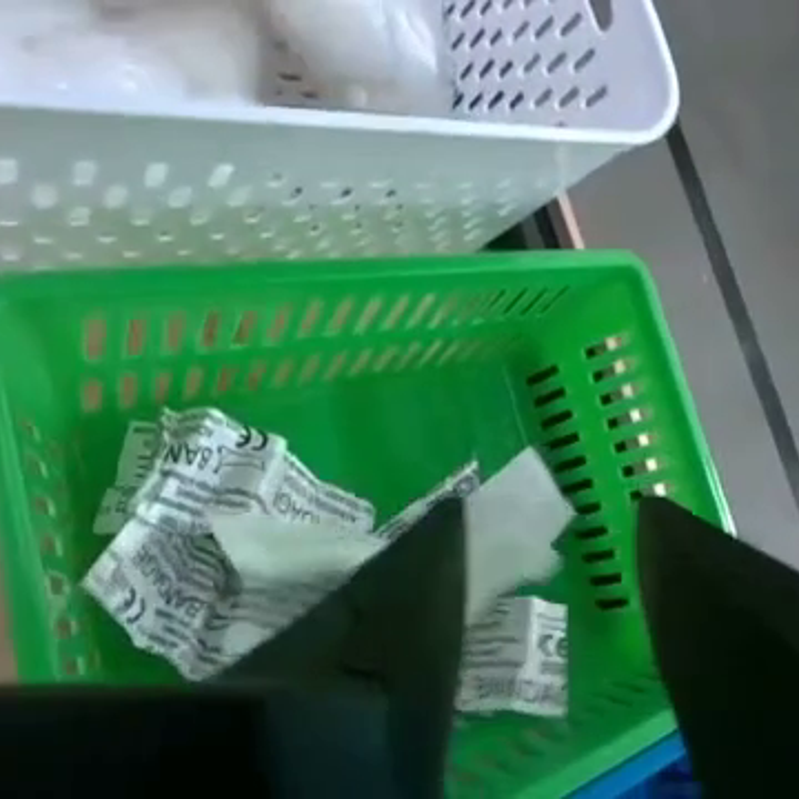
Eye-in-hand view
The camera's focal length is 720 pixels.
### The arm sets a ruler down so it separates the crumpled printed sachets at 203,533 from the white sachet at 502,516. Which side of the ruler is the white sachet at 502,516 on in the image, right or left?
Right.

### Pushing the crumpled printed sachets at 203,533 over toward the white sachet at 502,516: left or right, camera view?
Right.

